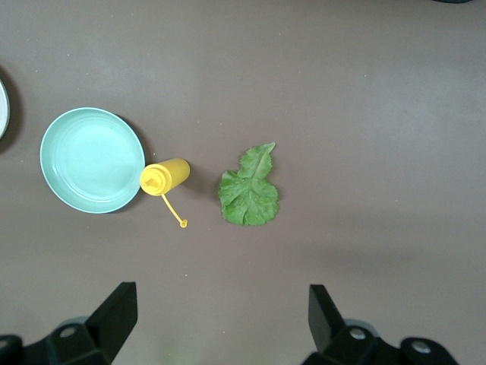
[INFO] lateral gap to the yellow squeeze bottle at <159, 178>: Left by 4.2 in.
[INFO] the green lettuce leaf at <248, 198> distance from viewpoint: 22.4 in.
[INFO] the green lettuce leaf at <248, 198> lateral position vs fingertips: Right by 0.9 in.
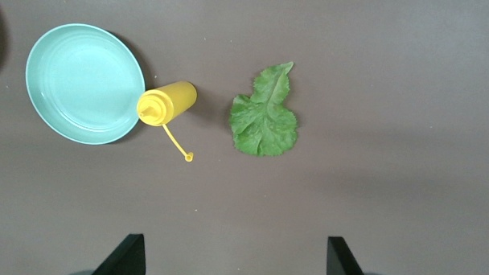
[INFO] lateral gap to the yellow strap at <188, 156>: Left by 3.2 in.
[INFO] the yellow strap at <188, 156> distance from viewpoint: 16.5 in.
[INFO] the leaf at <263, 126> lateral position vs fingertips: Right by 0.8 in.
